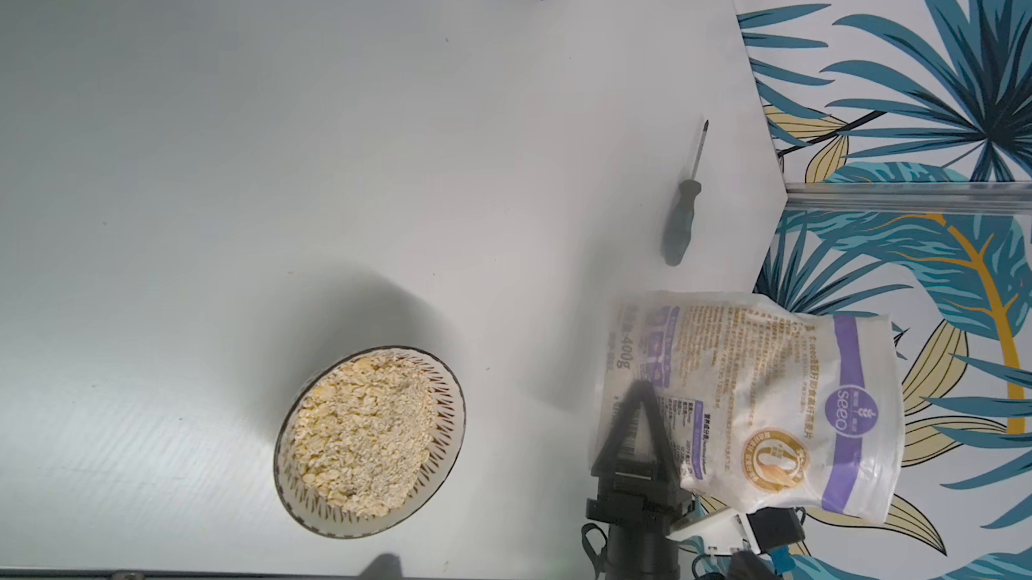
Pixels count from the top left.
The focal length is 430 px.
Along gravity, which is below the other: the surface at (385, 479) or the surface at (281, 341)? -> The surface at (281, 341).
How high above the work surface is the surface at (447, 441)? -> Approximately 49 mm.
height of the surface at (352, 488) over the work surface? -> Approximately 42 mm.
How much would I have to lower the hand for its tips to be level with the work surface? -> Approximately 243 mm.
